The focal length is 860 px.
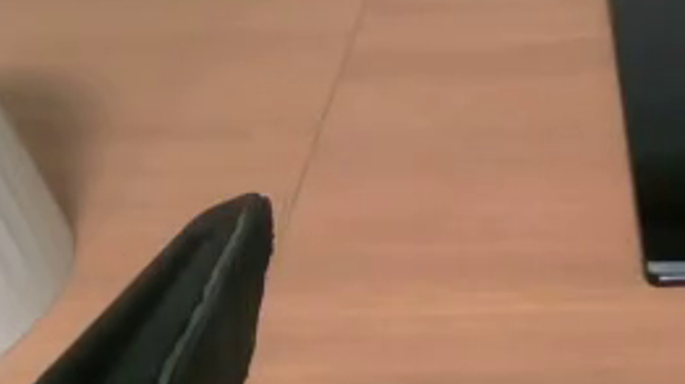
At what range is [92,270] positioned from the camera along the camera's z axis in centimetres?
47.5

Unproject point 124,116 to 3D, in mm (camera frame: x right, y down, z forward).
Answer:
(-131, -47, 588)

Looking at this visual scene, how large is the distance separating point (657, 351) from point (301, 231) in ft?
0.650

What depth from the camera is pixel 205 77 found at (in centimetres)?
61.3

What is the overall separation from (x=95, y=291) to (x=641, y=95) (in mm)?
327

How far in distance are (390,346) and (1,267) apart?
18.1 cm

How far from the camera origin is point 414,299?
1.371 feet

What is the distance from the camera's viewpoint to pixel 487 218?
0.453 meters

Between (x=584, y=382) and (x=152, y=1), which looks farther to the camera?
(x=152, y=1)

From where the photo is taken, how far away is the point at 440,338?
39.6cm

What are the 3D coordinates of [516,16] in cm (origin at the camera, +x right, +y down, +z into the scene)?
(12.7, -12.8, 62.3)

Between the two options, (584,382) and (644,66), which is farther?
(644,66)

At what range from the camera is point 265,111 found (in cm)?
57.2

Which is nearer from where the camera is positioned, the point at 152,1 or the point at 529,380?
the point at 529,380

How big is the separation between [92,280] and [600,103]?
302mm

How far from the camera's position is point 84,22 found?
0.701 meters

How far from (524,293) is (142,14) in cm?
41.4

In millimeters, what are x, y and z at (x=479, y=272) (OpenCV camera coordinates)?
(68, 40, 423)

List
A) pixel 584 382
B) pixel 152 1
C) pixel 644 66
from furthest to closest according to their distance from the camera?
pixel 152 1 > pixel 644 66 > pixel 584 382

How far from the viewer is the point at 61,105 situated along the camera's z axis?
2.001ft

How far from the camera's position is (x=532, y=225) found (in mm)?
443

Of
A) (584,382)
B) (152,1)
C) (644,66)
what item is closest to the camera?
(584,382)

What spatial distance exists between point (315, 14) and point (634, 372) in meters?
0.398
